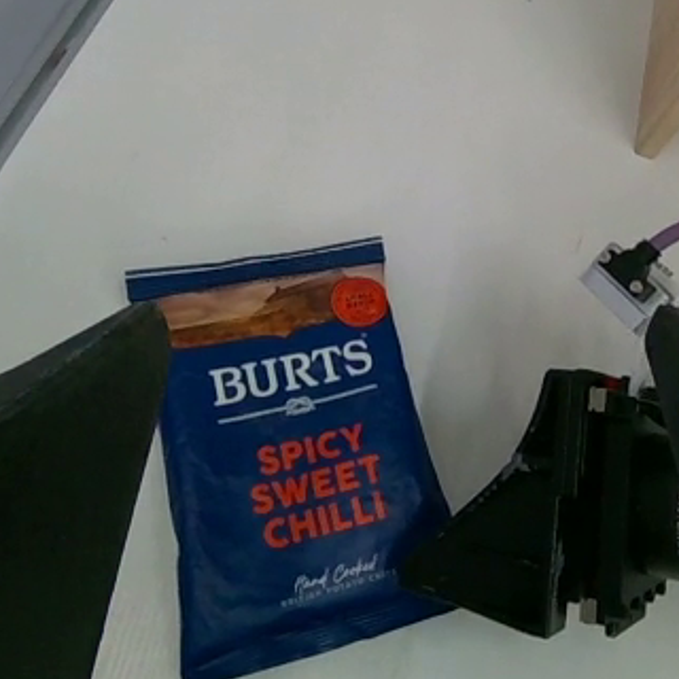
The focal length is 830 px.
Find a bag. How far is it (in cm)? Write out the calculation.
Location: (302, 480)
Endpoints: (268, 257), (323, 650)
Apparent size = sqrt((323 - 268)^2 + (650 - 257)^2) = 397 px
True size ≈ 19.0 cm
Depth = focal length * true size / apparent size = 830 * 19.0 / 397 = 39.7 cm
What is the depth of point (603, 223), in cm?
52.9
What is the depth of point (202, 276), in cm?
42.6
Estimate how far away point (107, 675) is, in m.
0.349
